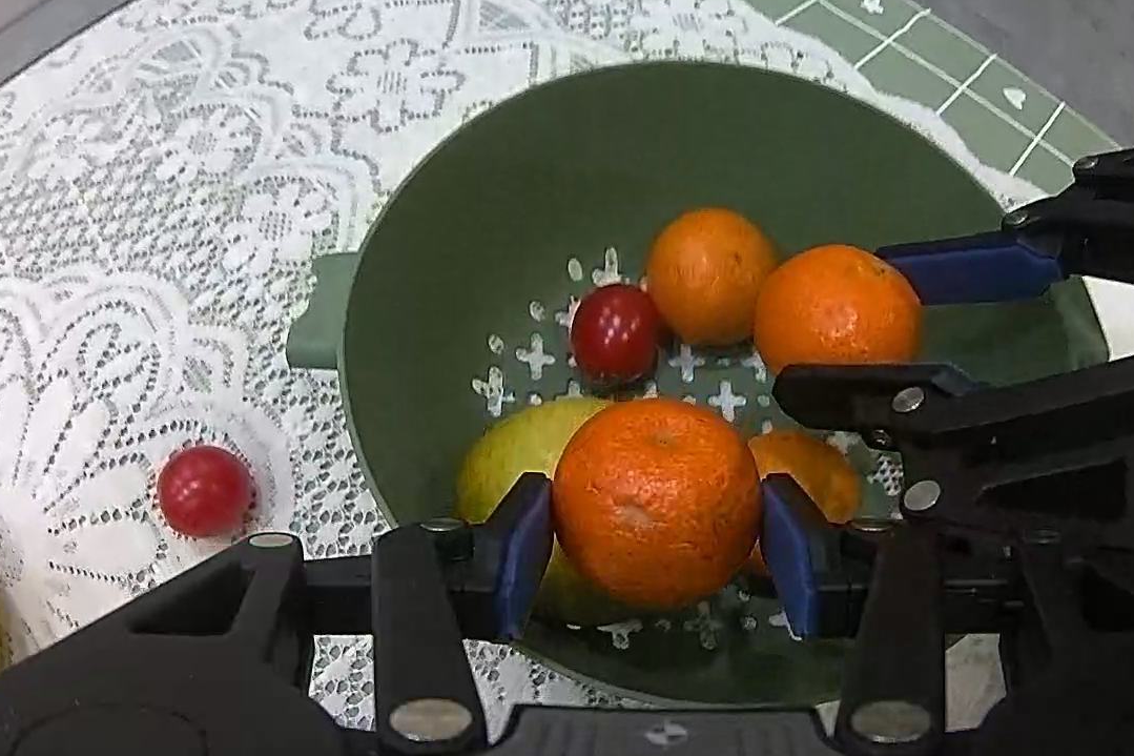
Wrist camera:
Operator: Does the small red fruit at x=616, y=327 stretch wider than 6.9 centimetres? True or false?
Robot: false
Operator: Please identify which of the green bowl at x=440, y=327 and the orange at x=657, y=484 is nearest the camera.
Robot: the orange
